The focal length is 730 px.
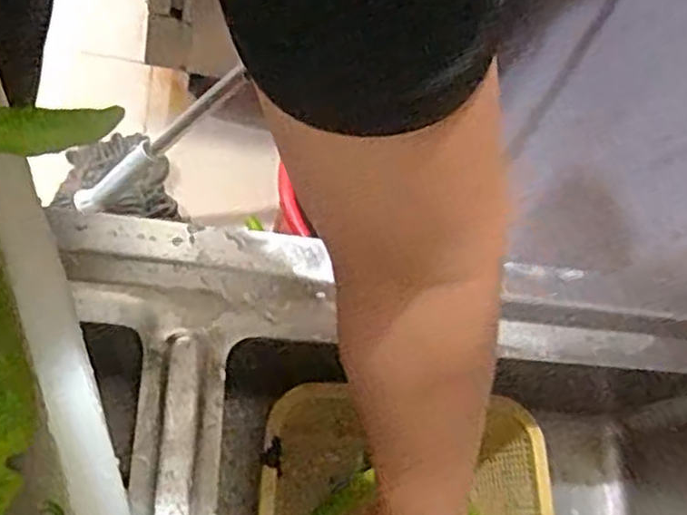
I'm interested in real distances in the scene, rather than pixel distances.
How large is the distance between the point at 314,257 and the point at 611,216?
56.2cm

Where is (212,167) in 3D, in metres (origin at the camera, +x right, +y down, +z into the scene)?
(-0.251, -0.172, 1.372)

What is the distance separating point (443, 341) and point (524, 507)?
28.7 centimetres

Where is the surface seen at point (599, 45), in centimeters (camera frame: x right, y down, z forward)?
(35.2, -29.3, 101.1)

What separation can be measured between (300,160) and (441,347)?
4.69 inches

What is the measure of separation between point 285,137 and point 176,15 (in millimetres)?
947

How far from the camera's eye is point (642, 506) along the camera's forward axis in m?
0.678

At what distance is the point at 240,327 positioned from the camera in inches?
17.86

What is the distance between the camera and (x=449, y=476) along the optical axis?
0.417 meters

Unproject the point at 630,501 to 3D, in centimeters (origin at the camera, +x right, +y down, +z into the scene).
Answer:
(26.7, 22.8, 68.8)

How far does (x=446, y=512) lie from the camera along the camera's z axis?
1.413ft

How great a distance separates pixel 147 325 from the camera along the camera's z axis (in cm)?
43.8

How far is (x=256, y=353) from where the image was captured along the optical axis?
0.553 m

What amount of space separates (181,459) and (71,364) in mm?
153

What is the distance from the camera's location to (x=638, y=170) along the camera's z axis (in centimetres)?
89.1

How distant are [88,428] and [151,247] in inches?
7.46

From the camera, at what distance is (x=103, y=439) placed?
0.930 ft

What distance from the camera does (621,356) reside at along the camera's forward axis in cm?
52.2
